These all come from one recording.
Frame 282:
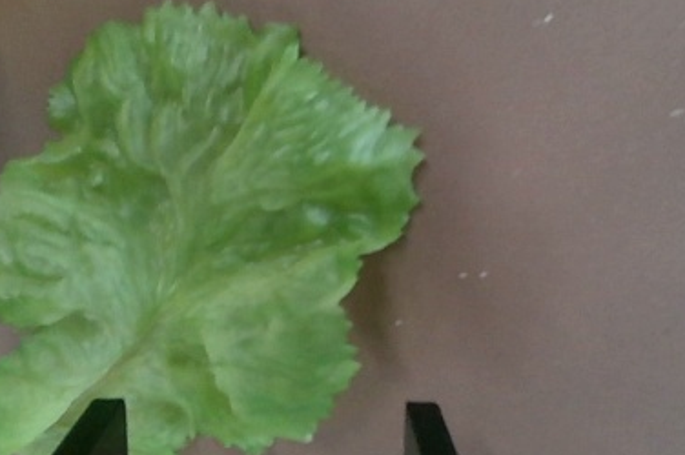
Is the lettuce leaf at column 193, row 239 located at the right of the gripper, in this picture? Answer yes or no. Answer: No.
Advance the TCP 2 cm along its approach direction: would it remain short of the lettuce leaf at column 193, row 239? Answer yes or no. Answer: Yes.
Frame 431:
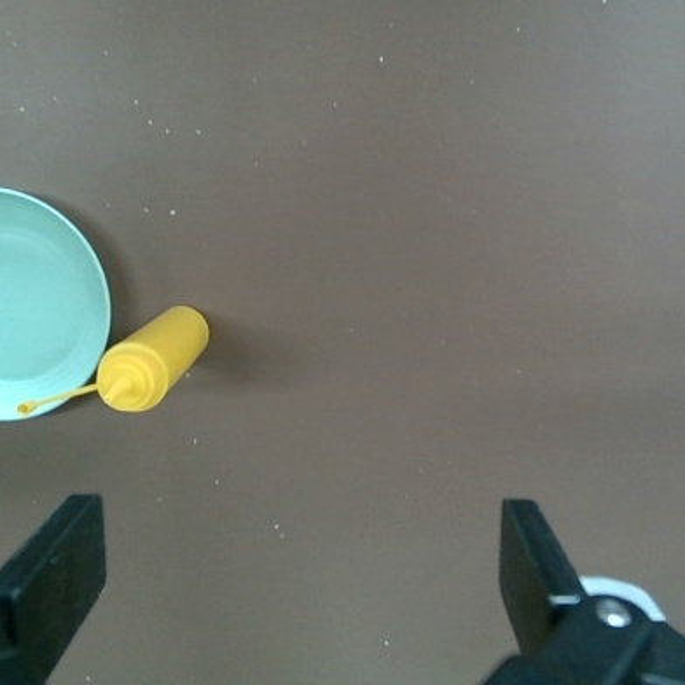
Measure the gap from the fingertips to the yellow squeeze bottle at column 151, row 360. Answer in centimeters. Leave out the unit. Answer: 31
